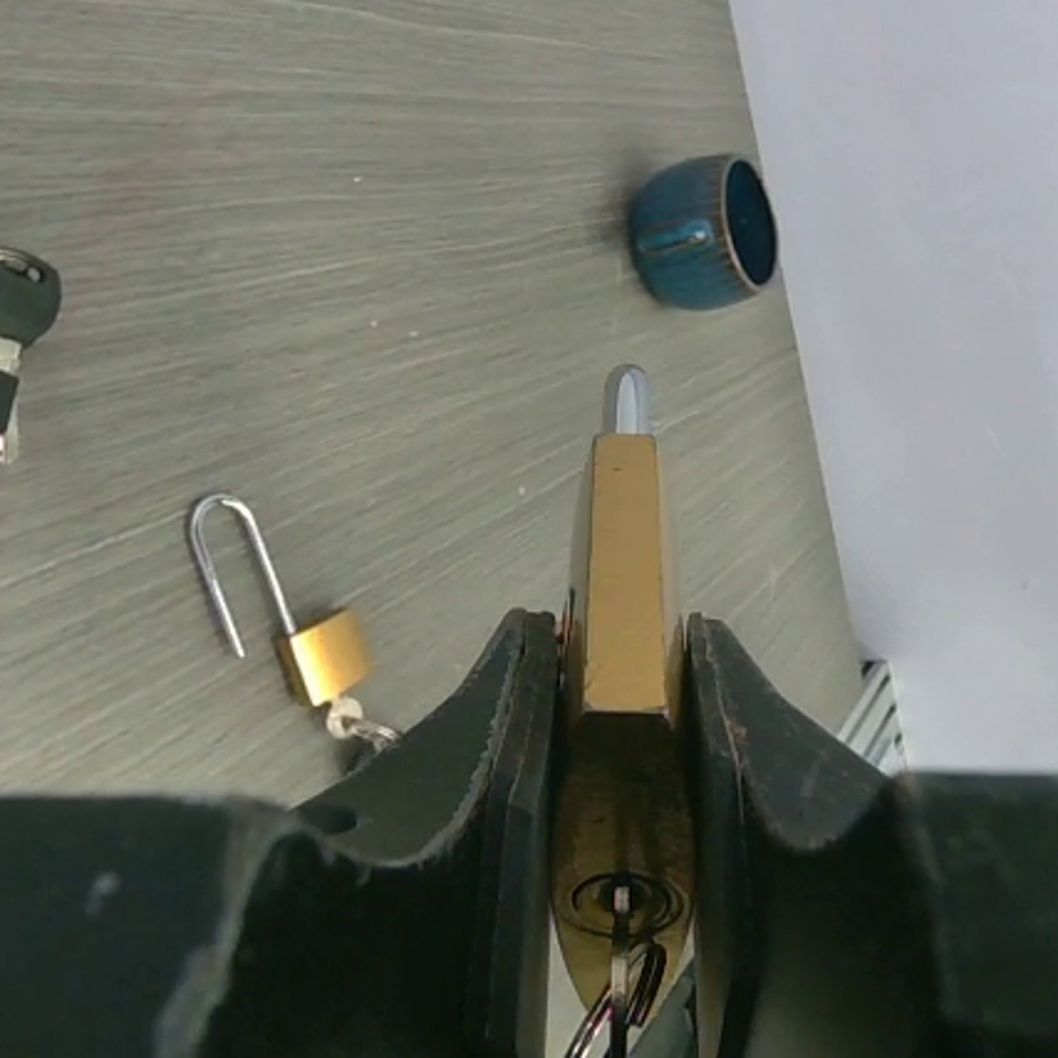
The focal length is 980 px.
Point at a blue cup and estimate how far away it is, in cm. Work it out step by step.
Position in the image: (704, 229)
Edges: (678, 165), (725, 306)
Size in the image = √((725 − 678)² + (306 − 165)²) = 149 px
Actual size ≈ 8.3 cm
Depth = focal length × actual size / size in the image = 980 × 8.3 / 149 = 54.6 cm
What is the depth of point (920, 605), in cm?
82.9
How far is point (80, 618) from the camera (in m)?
0.279
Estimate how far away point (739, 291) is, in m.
0.555
